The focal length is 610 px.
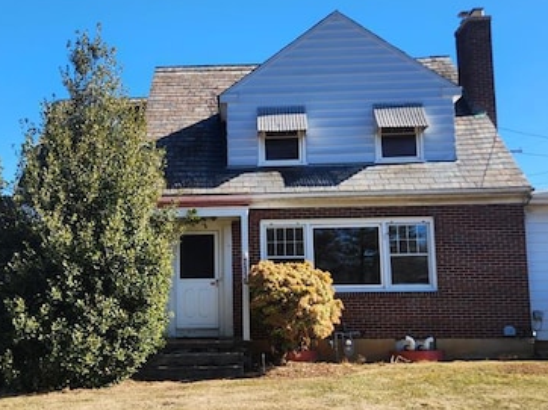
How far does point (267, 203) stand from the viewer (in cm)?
1292

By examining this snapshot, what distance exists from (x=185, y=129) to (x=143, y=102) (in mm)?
1255

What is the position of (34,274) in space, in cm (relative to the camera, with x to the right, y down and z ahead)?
(-391, 113, 964)

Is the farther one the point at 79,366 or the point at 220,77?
the point at 220,77

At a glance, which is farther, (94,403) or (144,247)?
(144,247)

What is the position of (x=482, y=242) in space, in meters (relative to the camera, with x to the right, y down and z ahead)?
(4.31, 0.79, 12.99)

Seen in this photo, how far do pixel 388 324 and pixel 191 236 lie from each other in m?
4.52

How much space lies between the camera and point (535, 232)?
1325 centimetres

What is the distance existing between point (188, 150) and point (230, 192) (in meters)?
2.09

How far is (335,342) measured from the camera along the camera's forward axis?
12.3 m

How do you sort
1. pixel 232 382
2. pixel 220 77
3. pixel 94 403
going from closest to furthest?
1. pixel 94 403
2. pixel 232 382
3. pixel 220 77

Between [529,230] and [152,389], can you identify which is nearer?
[152,389]

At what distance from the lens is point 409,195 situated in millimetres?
12998

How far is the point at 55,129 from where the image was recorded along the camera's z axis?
1048 centimetres

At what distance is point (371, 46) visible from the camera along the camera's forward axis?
48.6ft

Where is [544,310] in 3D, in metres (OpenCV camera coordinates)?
(5.59, 2.21, 13.02)

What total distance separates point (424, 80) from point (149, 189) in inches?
294

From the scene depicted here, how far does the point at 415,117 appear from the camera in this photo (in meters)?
14.2

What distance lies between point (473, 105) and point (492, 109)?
0.49 m

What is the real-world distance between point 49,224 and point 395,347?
23.7 ft

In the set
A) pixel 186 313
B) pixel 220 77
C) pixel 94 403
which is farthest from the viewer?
pixel 220 77

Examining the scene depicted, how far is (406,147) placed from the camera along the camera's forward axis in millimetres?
14397

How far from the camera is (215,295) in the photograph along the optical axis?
12.9m
